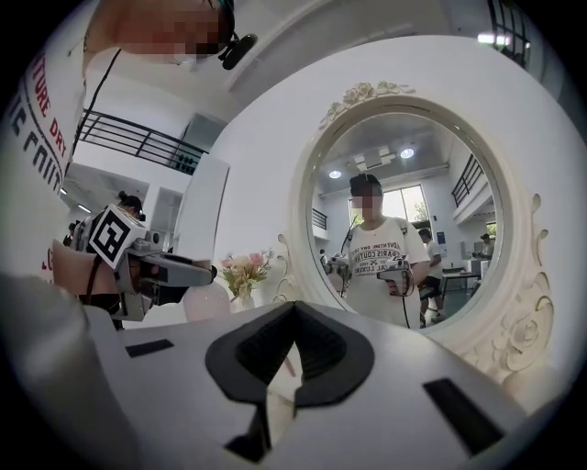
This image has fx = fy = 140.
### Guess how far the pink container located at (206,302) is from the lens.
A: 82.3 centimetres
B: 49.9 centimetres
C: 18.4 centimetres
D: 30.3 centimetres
C: 18.4 centimetres

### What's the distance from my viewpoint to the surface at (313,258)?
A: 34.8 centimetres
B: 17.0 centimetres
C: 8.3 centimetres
A: 34.8 centimetres

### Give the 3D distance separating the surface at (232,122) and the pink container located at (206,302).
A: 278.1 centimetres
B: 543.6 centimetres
A: 278.1 centimetres

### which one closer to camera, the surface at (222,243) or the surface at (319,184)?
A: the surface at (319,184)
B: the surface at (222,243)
A: the surface at (319,184)

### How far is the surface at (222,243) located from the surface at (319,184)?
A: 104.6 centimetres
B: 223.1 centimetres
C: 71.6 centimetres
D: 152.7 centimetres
C: 71.6 centimetres

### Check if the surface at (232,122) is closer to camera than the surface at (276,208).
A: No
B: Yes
A: No

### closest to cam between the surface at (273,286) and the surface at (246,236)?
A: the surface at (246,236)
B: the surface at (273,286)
B: the surface at (273,286)

